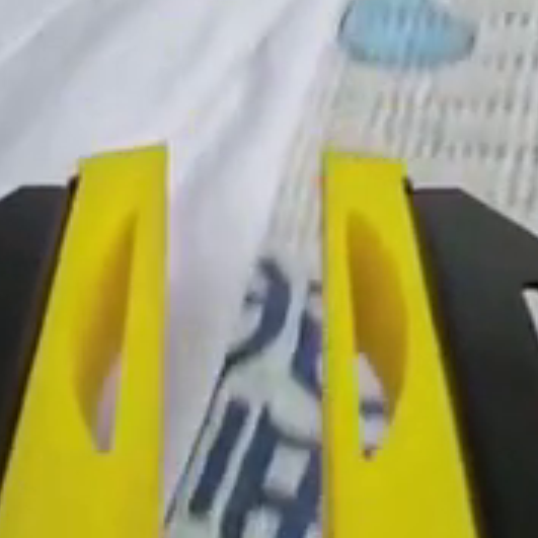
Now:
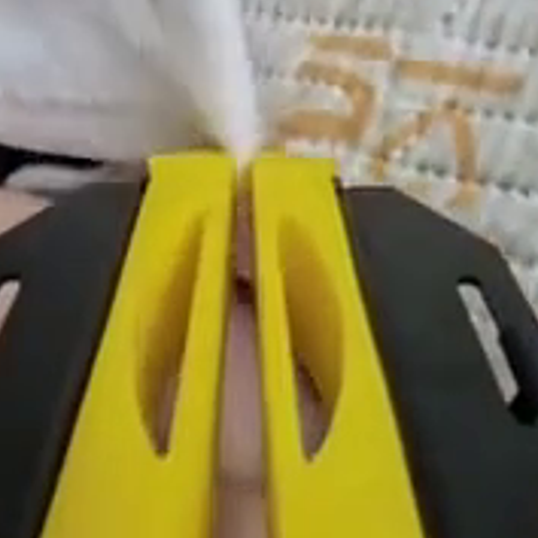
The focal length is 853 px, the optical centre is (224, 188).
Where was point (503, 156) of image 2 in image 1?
out of view
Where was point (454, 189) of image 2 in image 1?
out of view
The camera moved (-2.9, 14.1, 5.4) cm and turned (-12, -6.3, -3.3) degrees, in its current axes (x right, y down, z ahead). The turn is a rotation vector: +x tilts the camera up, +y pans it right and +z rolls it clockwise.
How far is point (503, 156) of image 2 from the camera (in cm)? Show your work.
Same point in image 1: out of view, so can't triangulate
Depth by eye ≈ 19.3 cm
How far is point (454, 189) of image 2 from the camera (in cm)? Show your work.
Same point in image 1: out of view, so can't triangulate
Depth by eye ≈ 19.9 cm
